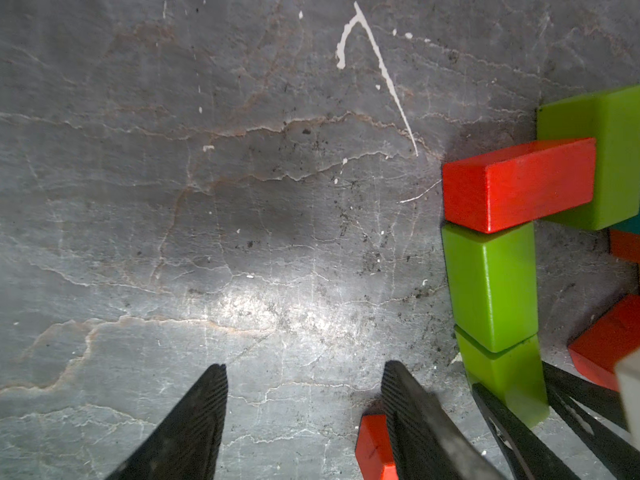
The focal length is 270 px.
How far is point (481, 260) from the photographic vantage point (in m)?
0.131

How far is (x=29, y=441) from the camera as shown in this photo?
12.3 centimetres

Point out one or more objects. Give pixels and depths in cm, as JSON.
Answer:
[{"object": "red block", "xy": [372, 445], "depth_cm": 15.9}]

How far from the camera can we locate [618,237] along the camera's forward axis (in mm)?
185

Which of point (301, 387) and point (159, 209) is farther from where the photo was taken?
point (301, 387)

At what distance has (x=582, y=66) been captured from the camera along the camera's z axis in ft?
0.499

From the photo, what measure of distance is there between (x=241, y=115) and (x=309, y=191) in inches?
1.71

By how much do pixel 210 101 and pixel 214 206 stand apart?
41 millimetres

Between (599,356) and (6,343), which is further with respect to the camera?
(599,356)

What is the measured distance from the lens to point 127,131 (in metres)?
0.103

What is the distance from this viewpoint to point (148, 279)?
0.119 m

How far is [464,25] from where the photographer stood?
0.423 feet

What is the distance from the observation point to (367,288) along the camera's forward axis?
0.151 metres

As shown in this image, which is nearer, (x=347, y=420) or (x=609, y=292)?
(x=347, y=420)

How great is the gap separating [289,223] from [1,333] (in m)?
0.132

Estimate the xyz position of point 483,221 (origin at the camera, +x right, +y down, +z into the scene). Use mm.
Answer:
(74, -8, 127)

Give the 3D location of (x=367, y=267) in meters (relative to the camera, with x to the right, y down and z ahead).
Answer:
(0.025, 0.014, 0.148)

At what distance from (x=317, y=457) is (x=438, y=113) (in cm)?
19.9
